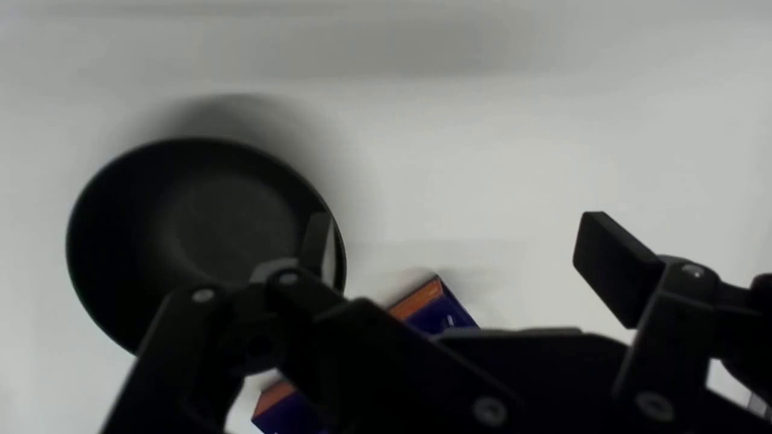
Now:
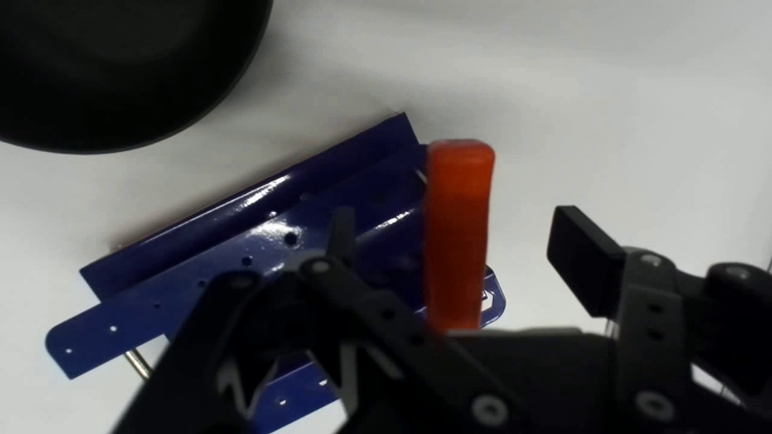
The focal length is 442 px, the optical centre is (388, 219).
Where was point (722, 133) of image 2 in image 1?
[704, 258]
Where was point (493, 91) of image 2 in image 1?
[504, 264]
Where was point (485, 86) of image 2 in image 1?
[497, 262]
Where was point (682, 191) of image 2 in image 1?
hidden
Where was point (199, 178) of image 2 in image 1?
hidden
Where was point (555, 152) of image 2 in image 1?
[563, 297]
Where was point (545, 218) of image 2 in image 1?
hidden
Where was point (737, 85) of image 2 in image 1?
[711, 219]
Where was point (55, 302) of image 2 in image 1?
out of view
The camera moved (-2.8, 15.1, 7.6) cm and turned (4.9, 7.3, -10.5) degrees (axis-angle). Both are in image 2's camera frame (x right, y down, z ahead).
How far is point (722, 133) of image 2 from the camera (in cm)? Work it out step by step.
Match in image 1: (704, 258)
Lens distortion: small
Without the rotation = (704, 258) rotated by (-4.9, -7.3, 10.5) degrees = (615, 341)
Shift in y = 341 - 133 = 208 px
Pixels from centre = 341 - 219 = 122 px
Depth = (focal length · move down - pixels from centre · move ahead) / shift = (442 · 15.1 - 122 · 7.6) / 208 = (6674.2 - 927.2) / 208 = 5747 / 208 = 27.6 cm
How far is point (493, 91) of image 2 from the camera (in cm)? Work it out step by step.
Match in image 1: (504, 264)
Lens distortion: small
Without the rotation = (504, 264) rotated by (-4.9, -7.3, 10.5) degrees = (434, 316)
Shift in y = 316 - 91 = 225 px
Pixels from centre = 316 - 219 = 97 px
Depth = (focal length · move down - pixels from centre · move ahead) / shift = (442 · 15.1 - 97 · 7.6) / 225 = (6674.2 - 737.2) / 225 = 5937 / 225 = 26.4 cm
